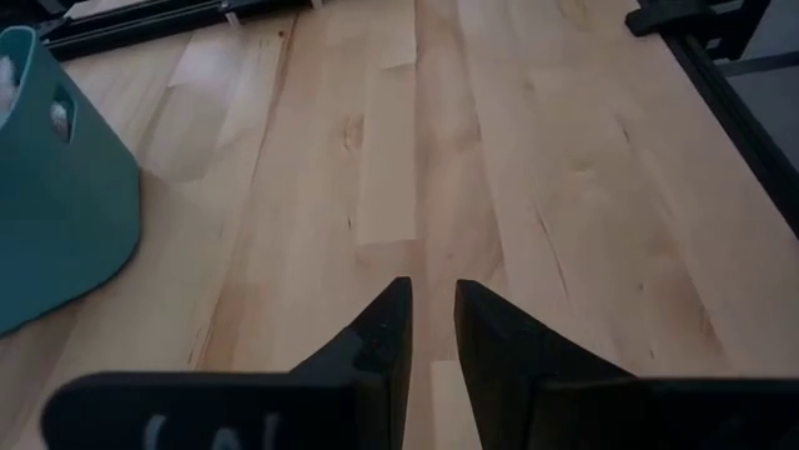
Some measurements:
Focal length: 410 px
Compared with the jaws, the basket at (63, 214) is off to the left.
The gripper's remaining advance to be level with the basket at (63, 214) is 5.5 inches.
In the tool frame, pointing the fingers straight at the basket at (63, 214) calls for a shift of 8.8 inches left and 0.8 inches down.
